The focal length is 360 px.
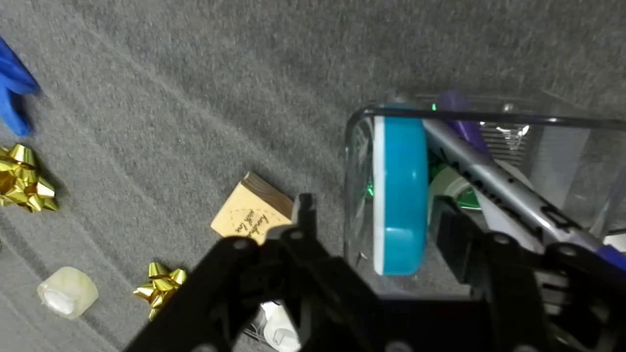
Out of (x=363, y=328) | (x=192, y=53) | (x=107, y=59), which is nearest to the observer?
(x=363, y=328)

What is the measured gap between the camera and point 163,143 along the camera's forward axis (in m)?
0.28

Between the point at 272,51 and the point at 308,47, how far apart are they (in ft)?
0.08

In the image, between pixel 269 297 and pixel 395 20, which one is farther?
pixel 395 20

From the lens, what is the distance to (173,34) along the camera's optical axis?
23.4 centimetres

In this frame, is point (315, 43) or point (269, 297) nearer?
point (269, 297)

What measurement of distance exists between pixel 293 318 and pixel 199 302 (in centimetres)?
3.6

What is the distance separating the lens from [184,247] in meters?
0.33

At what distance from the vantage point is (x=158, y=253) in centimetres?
34.6

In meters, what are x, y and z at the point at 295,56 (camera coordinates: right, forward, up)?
(-0.011, 0.220, 0.075)

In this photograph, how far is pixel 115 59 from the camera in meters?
0.26

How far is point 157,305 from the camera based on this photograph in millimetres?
341

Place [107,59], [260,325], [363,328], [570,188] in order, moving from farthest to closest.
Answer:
[260,325], [107,59], [570,188], [363,328]

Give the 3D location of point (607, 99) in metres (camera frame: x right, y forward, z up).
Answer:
(0.152, 0.185, 0.041)

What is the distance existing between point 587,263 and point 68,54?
328mm

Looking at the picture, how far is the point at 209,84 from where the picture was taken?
24.5 centimetres

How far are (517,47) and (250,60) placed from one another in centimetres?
15.2

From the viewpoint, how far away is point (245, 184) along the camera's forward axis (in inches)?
9.88

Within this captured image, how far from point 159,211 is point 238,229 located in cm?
9.5

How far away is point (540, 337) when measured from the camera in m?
0.07

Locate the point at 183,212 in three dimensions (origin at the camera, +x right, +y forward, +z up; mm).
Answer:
(-112, 311, -30)

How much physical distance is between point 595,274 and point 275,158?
0.20 m

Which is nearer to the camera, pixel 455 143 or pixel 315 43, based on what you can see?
pixel 455 143
